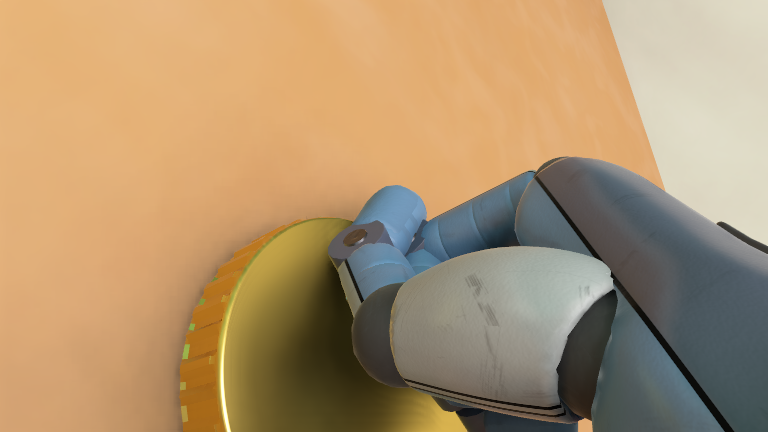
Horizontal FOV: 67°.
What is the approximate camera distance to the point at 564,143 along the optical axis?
0.313 meters

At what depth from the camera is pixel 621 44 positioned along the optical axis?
953mm

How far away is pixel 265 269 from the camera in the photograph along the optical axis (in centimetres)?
12.1

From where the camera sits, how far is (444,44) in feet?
0.812

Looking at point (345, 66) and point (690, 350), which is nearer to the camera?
point (690, 350)

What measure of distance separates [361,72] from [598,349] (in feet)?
0.463

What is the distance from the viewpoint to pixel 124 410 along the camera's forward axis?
0.345ft

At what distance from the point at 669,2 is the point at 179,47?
37.71 inches

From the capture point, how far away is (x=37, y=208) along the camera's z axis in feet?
0.346

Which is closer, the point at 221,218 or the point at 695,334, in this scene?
the point at 695,334

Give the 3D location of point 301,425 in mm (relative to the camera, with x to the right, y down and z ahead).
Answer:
(-16, 41, 115)

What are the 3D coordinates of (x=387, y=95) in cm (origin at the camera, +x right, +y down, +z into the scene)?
(0.1, -4.2, 20.2)

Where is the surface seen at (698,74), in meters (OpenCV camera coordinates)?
(0.466, -0.210, 0.868)

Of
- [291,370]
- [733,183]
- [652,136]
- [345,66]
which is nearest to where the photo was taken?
[291,370]

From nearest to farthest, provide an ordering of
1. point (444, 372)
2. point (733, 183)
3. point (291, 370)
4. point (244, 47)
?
point (444, 372) < point (291, 370) < point (244, 47) < point (733, 183)

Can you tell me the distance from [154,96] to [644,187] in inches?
4.08

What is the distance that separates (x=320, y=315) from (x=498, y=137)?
0.154m

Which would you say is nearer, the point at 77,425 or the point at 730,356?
the point at 730,356

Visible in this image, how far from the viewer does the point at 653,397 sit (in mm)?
63

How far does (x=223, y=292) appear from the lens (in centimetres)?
11.9

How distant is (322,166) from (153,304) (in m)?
0.065

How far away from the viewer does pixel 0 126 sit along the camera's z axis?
10.6 cm

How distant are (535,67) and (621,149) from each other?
0.108 m
